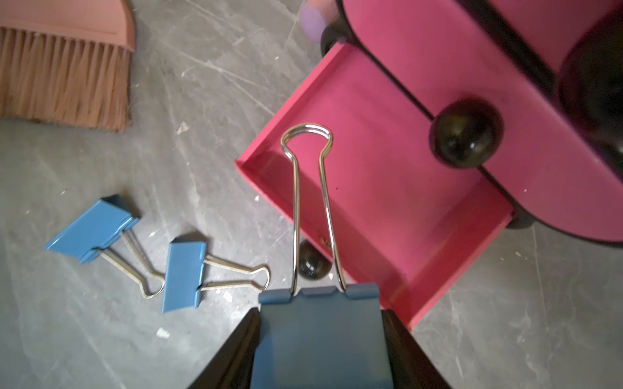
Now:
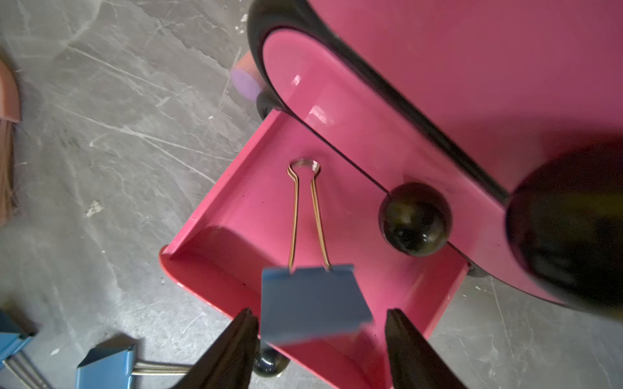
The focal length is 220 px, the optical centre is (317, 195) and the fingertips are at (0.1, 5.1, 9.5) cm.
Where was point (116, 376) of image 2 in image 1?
[193, 260]
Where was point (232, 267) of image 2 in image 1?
[285, 192]
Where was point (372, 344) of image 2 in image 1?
[400, 280]
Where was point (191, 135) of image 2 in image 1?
[260, 72]
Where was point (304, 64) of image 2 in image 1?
out of view
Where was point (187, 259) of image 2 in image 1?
[252, 172]
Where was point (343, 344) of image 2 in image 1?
[373, 273]
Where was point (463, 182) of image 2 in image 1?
[523, 87]
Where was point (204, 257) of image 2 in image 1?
[263, 178]
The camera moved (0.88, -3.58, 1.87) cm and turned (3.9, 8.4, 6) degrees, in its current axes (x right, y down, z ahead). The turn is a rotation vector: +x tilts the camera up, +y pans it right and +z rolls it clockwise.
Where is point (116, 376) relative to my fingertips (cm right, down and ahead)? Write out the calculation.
In image 1: (193, 260)
Lens distortion: small
Without the rotation = (193, 260) rotated by (-3.9, -8.4, -6) degrees = (152, 300)
Shift in y = 300 - 376 = -76 px
Pixels from centre = 300 - 195 = 105 px
Depth = (focal length * move down - pixels from centre * move ahead) / shift = (220 * (-3.58) - 105 * 1.87) / (-76) = (-787.6 - 196.35) / (-76) = -983.95 / (-76) = 12.9 cm
Right of the camera ~ -11.9 cm
Down from the camera ~ 10.0 cm
Offset = (right, down, depth) - fingertips = (-11.9, 10.0, 12.9) - (0.1, 5.1, 9.5) = (-12.0, 4.9, 3.4) cm
Between the fingers? no
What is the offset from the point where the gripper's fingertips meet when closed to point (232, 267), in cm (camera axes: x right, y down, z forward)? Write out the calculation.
In image 1: (285, 192)
Lens distortion: small, but non-square pixels can throw off triangulation
Estimated depth ~ 16.0 cm
Right of the camera ~ -6.3 cm
Down from the camera ~ 4.9 cm
Offset = (right, down, depth) - fingertips = (-6.3, 4.9, 16.0) - (0.1, 5.1, 9.5) = (-6.4, -0.2, 6.5) cm
Between the fingers? no
